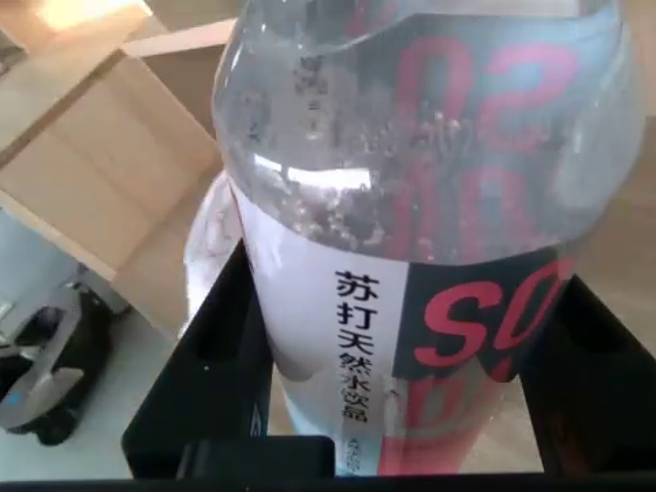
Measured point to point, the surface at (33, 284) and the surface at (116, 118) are 205cm apart.
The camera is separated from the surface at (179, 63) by 81cm.
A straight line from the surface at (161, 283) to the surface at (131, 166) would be 25cm long.
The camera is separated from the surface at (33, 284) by 239cm.
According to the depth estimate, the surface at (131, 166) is 81cm from the camera.
